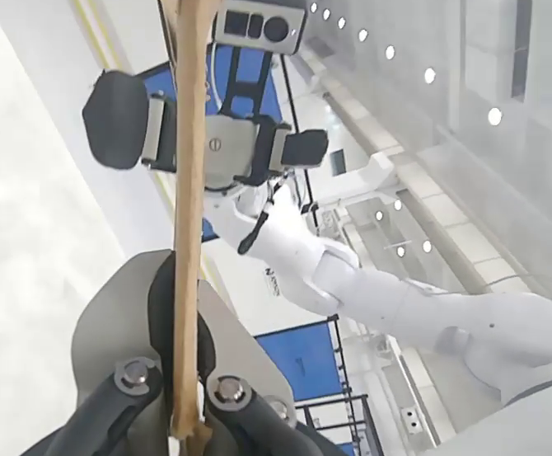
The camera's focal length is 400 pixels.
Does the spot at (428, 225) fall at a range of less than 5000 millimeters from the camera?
No
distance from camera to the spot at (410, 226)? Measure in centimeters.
Relative to the camera, the spot at (410, 226) sits at a depth of 656.8 centimeters.
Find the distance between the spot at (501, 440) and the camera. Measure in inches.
From where the picture was taken, the spot at (501, 440) is about 16.0 inches away.
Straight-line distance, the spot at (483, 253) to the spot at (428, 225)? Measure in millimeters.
The straight-line distance between the spot at (483, 253) and the spot at (428, 225) is 832 millimeters.
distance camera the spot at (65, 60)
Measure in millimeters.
In this image, the depth of the spot at (65, 60) is roughly 2049 millimeters.
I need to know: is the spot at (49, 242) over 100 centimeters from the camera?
No
